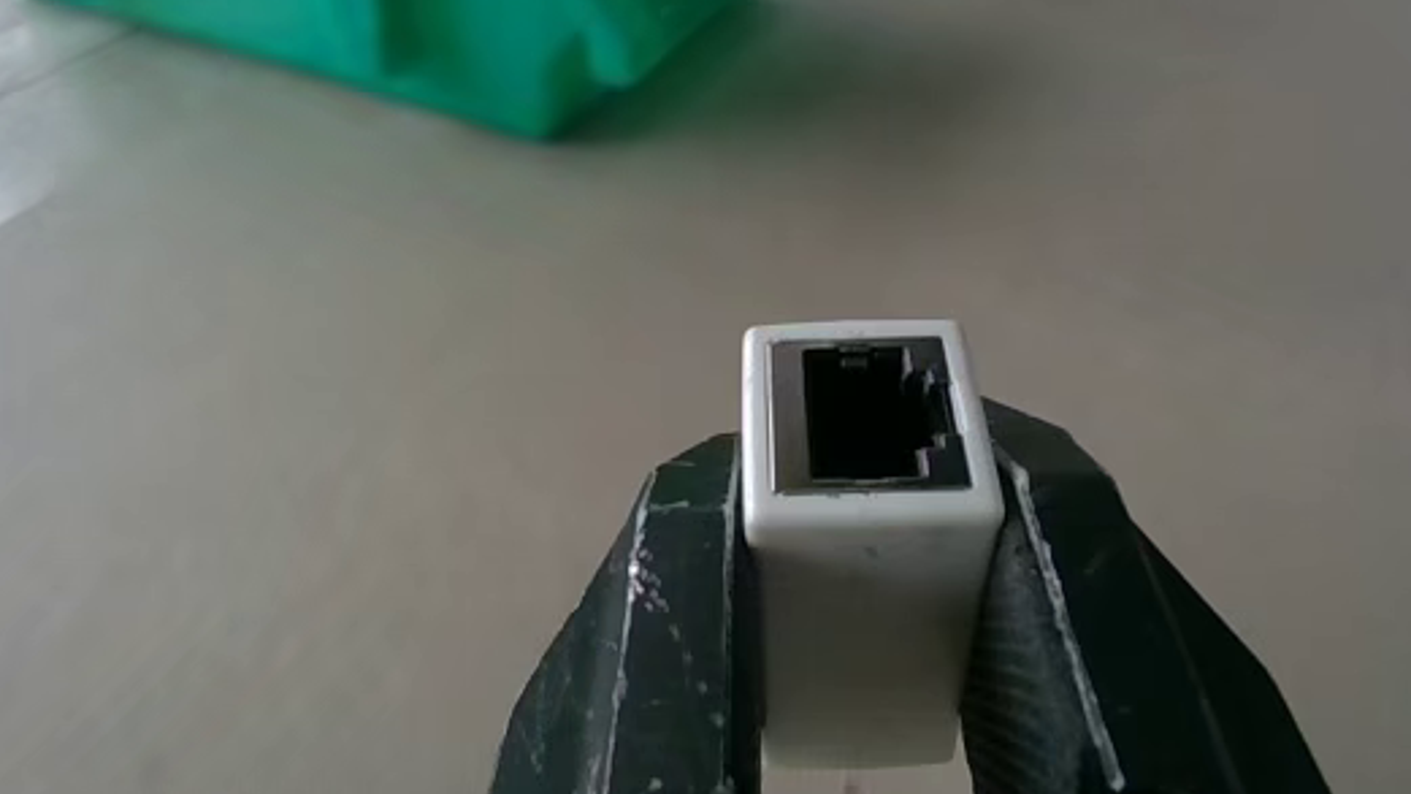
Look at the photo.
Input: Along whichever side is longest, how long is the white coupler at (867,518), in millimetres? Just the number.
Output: 36
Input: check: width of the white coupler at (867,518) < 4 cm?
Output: yes
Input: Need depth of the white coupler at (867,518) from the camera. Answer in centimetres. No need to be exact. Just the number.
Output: 7
